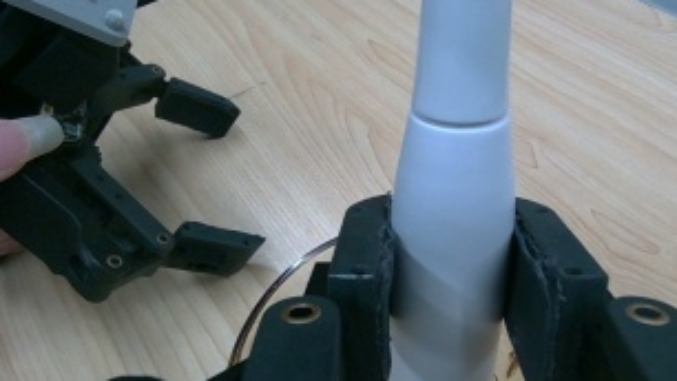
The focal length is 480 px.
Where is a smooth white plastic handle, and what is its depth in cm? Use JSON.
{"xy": [454, 215], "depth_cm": 8.4}
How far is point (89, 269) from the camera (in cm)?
16.6
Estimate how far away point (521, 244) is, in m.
0.088
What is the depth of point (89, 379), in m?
0.200
